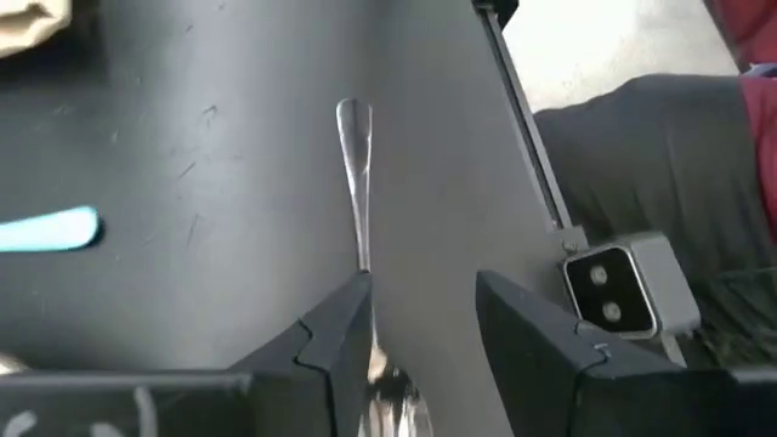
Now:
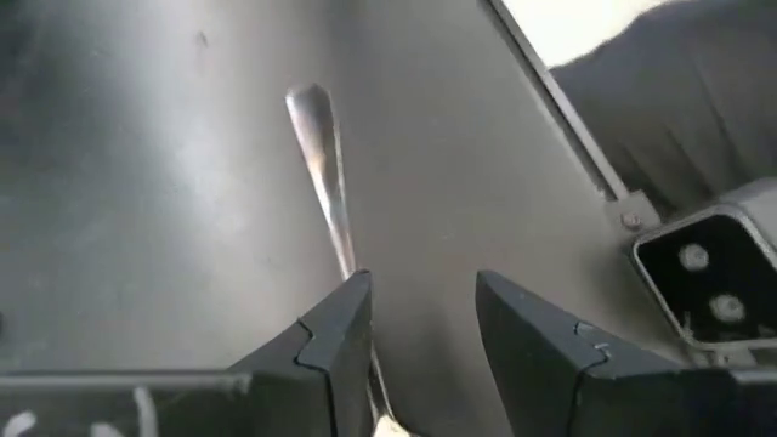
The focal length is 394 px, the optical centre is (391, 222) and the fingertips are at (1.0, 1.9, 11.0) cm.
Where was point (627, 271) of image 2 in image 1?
[557, 280]
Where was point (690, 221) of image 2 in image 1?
[600, 250]
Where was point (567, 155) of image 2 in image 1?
[534, 188]
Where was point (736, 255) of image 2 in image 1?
[622, 277]
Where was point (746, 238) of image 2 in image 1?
[628, 266]
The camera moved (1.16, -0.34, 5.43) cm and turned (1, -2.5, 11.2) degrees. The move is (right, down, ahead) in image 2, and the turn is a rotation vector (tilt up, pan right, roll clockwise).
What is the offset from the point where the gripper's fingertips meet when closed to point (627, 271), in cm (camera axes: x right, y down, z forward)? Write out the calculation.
In image 1: (557, 280)
Lens distortion: small
Corrected for the turn = (557, 280) rotated by (-1, 2.5, -11.2) degrees = (587, 252)
Shift in x = 587 - 627 = -40 px
Pixels from centre = 587 - 391 = 196 px
Depth = (focal length * move right - pixels from centre * move ahead) / shift = (394 * 1.16 - 196 * 5.43) / (-40) = (457.04 - 1064.28) / (-40) = -607.24 / (-40) = 15.2 cm
Right of the camera = (x - centre x) * depth / focal length = (627 - 391) * 15.2 / 394 = 9.1 cm
Down from the camera = (y - centre y) * depth / focal length = (271 - 222) * 15.2 / 394 = 1.9 cm
Offset = (right, down, depth) - fingertips = (9.1, 1.9, 15.2) - (1.0, 1.9, 11.0) = (8.1, 0.0, 4.2) cm
Between the fingers? no
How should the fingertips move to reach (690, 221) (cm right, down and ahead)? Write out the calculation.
In image 1: (600, 250)
Lens distortion: small
Corrected for the turn = (600, 250) rotated by (-1, 2.5, -11.2) degrees = (625, 214)
Shift in x = 625 - 690 = -65 px
Pixels from centre = 625 - 391 = 234 px
Depth = (focal length * move right - pixels from centre * move ahead) / shift = (394 * 1.16 - 234 * 5.43) / (-65) = (457.04 - 1270.62) / (-65) = -813.58 / (-65) = 12.5 cm
Right of the camera = (x - centre x) * depth / focal length = (690 - 391) * 12.5 / 394 = 9.5 cm
Down from the camera = (y - centre y) * depth / focal length = (221 - 222) * 12.5 / 394 = 0.0 cm
Offset = (right, down, depth) - fingertips = (9.5, 0.0, 12.5) - (1.0, 1.9, 11.0) = (8.5, -1.9, 1.5) cm
Between the fingers? no
